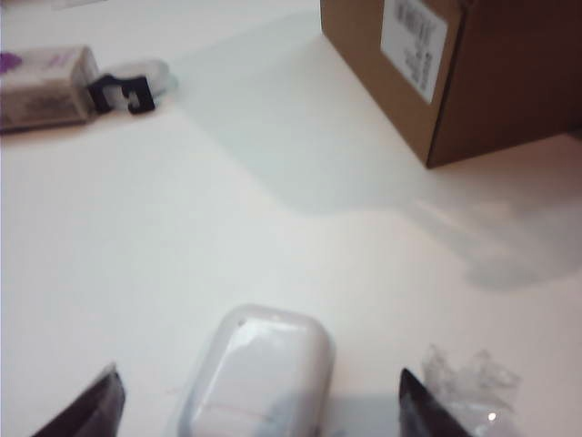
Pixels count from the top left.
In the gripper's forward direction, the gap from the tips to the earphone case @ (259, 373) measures 32 mm.
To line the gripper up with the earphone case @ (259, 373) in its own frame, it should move 4 mm to the left and 33 mm down.
